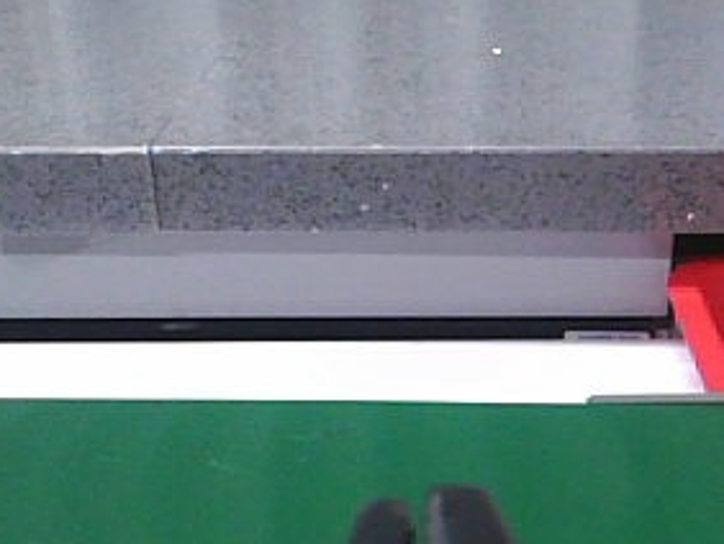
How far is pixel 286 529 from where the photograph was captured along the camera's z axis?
0.33 meters

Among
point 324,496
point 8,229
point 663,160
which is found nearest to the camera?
point 324,496

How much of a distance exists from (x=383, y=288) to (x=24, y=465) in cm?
23.4

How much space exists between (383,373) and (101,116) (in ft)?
0.57

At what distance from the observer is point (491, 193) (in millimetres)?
525

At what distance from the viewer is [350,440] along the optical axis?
36.4cm

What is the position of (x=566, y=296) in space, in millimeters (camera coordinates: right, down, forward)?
(91, 11, 558)

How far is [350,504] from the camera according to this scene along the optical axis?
1.100ft

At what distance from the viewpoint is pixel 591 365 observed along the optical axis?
1.764ft

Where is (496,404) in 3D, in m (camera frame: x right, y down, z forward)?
(0.041, 0.040, 0.377)

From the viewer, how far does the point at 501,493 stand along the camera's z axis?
33.7cm

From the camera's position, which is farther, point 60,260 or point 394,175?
point 60,260

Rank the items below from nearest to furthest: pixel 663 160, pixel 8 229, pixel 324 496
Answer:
1. pixel 324 496
2. pixel 663 160
3. pixel 8 229

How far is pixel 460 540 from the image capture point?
102 millimetres

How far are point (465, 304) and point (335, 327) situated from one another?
2.44 inches

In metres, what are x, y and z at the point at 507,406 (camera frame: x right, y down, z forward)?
(0.043, 0.040, 0.375)

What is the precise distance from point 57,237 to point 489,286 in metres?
0.19

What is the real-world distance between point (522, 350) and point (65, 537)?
0.893 ft

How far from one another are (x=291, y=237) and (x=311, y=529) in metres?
0.24

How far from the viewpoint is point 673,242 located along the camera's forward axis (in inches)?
21.20

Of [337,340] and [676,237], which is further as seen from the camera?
[337,340]

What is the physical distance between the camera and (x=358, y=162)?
1.728 ft

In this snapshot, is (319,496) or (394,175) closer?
(319,496)
